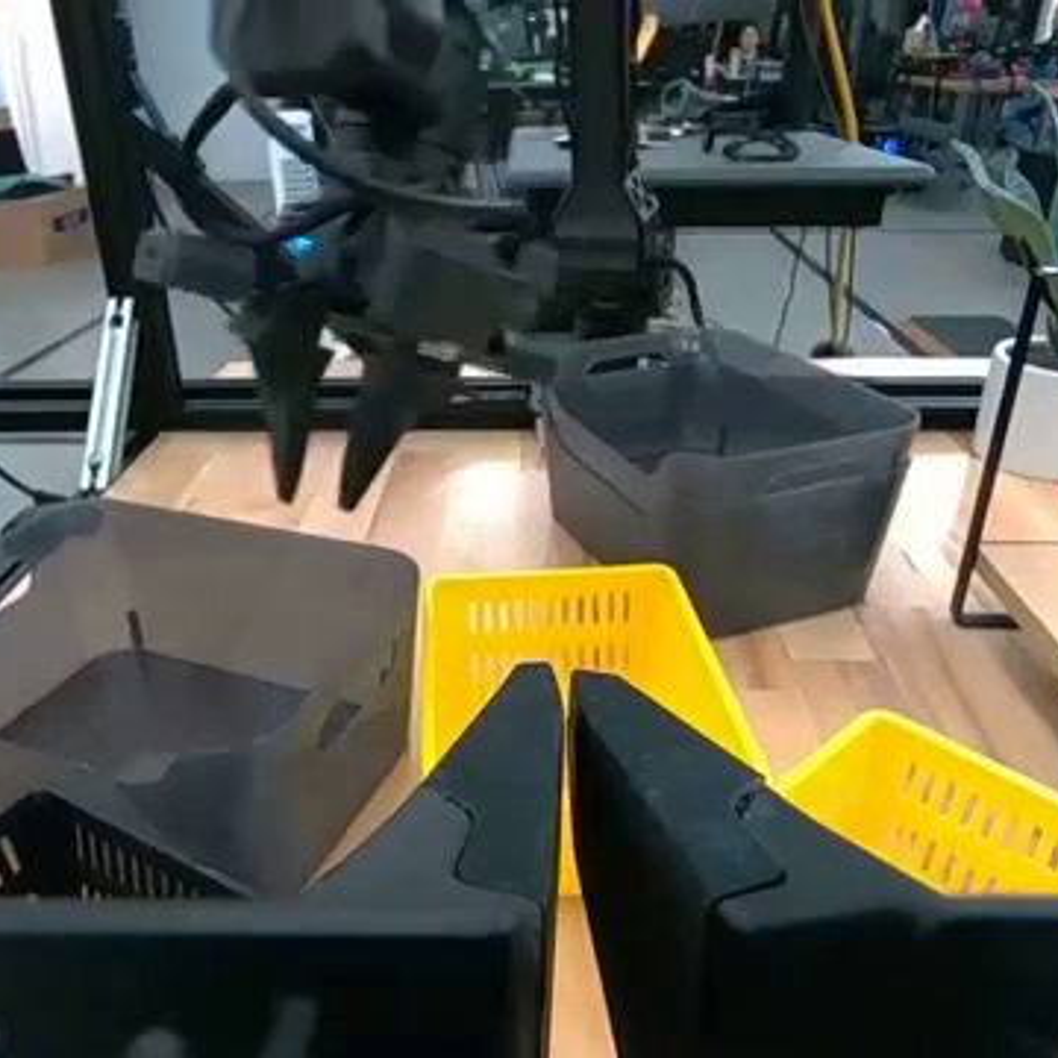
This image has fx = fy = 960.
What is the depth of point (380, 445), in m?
0.415
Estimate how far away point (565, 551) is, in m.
0.574
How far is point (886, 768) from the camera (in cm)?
34.0
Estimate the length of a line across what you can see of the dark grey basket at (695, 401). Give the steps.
True size ≈ 19.2 cm
Edges: (546, 408), (876, 547)
Size in the image = √((876 - 546)² + (547 - 408)²) = 358 px
